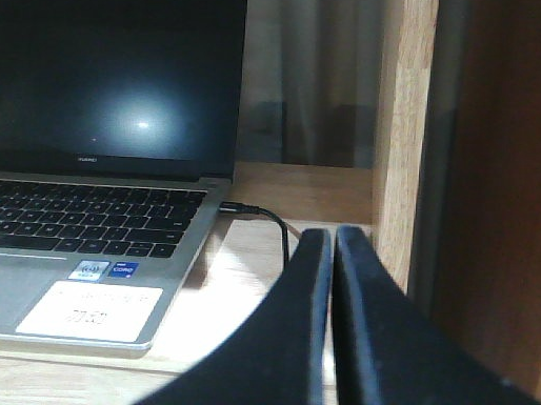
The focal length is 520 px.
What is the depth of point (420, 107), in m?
0.276
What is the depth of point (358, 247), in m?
0.106
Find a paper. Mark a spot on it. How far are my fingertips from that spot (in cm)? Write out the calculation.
Where the fingertips would meet: at (333, 266), depth ≈ 12.0 cm
Paper: at (113, 312), depth ≈ 35.5 cm
Ahead = object depth − fingertip depth = 35.5 − 12.0 = 23.5 cm
Right of the fingertips ≈ -14.8 cm
Down from the fingertips ≈ 8.9 cm
Total distance = √(ahead² + right² + down²) = √(23.5² + (-14.8)² + 8.9²) = 29.2 cm
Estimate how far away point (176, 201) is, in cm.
49.6
